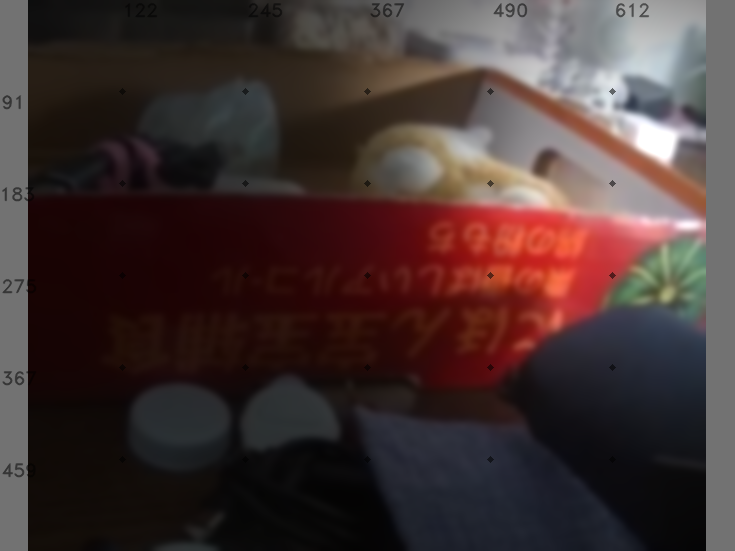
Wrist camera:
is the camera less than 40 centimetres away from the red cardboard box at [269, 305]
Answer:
yes
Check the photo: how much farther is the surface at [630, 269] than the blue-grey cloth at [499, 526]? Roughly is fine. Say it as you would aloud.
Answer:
nine centimetres
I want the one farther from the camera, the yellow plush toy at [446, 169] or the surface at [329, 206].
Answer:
the yellow plush toy at [446, 169]
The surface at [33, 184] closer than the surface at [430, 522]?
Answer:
no
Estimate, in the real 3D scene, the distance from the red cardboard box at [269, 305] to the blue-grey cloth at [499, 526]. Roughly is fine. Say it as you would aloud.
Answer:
nine centimetres
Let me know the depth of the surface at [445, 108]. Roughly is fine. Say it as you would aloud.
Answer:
forty-seven centimetres
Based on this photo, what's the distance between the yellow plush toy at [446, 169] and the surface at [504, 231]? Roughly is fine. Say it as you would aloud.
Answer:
nine centimetres
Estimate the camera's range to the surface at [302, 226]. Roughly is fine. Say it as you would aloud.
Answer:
twenty-two centimetres
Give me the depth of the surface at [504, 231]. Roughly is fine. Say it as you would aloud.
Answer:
twenty-four centimetres
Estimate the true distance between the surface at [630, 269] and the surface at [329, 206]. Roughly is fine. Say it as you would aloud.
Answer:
twelve centimetres
